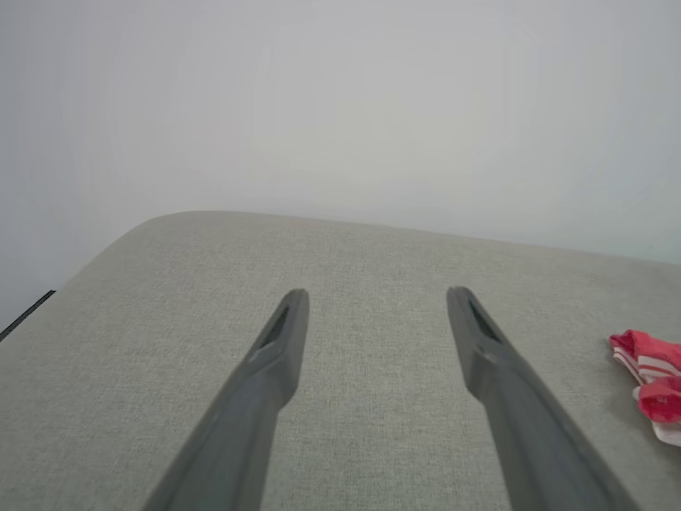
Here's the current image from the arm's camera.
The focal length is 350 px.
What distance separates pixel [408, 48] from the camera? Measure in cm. 49.3 cm
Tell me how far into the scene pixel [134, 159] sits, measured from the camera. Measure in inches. 23.7 in
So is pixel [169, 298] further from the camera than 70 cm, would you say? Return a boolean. false
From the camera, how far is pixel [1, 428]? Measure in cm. 22.7 cm
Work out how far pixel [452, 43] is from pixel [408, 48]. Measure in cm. 6.6 cm
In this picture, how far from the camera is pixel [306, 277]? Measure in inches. 14.1 in
